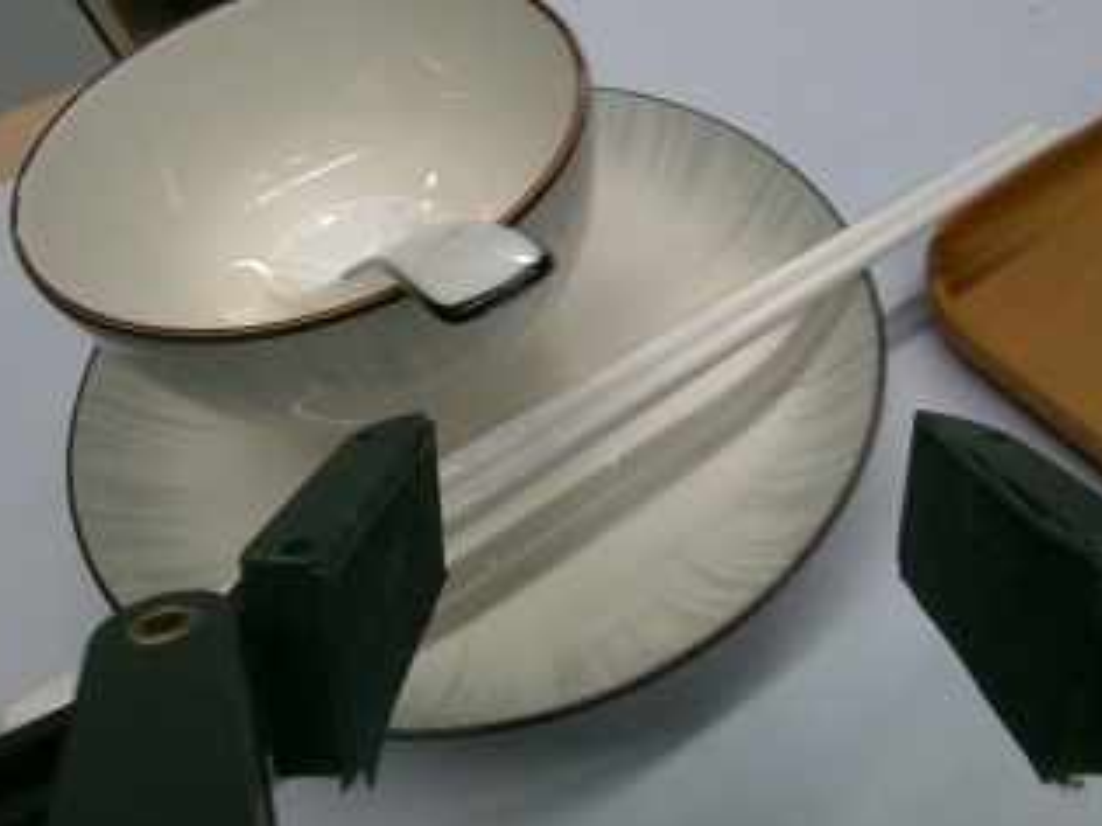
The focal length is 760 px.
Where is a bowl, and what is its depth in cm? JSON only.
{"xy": [313, 127], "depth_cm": 18.6}
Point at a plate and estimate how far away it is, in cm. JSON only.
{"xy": [638, 551], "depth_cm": 16.2}
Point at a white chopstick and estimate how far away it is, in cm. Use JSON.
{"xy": [516, 453], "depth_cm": 15.8}
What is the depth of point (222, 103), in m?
0.174
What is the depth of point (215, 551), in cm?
16.5
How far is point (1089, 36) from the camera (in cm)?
25.9
